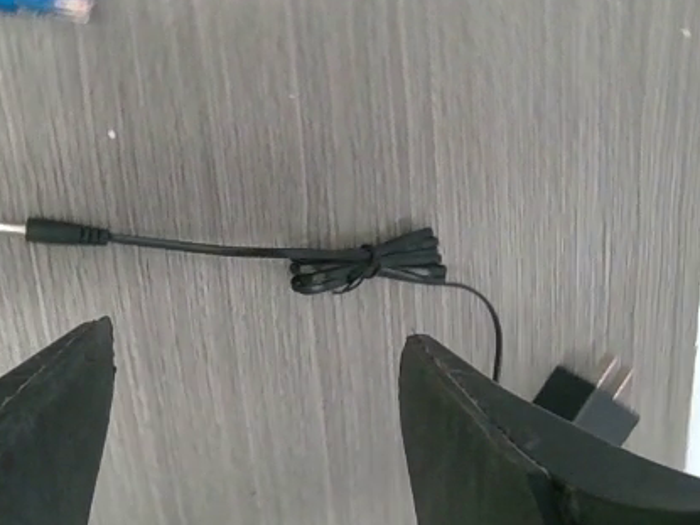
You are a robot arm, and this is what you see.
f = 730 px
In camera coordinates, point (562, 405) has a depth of 33.7 cm.
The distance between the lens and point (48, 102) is 22.4 cm.
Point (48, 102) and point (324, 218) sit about 10.7 cm from each other.
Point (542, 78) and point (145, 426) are 20.7 cm apart.
